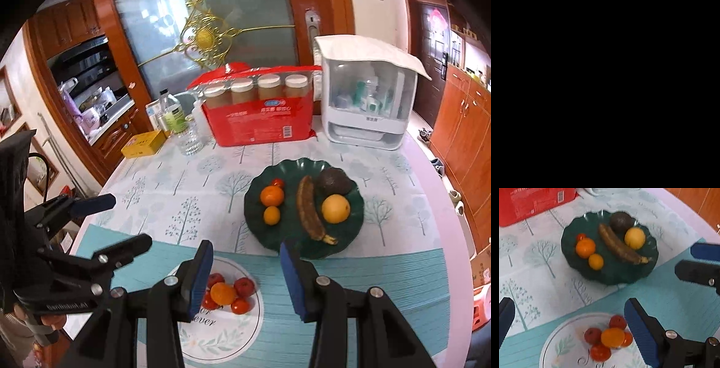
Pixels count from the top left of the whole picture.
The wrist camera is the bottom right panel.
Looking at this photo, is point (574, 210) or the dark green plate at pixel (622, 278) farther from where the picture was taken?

point (574, 210)

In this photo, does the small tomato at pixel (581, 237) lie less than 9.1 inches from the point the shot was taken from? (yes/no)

no

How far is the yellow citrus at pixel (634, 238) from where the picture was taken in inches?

15.1 inches

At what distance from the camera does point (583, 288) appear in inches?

13.6 inches

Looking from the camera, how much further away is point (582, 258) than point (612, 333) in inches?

4.3 inches

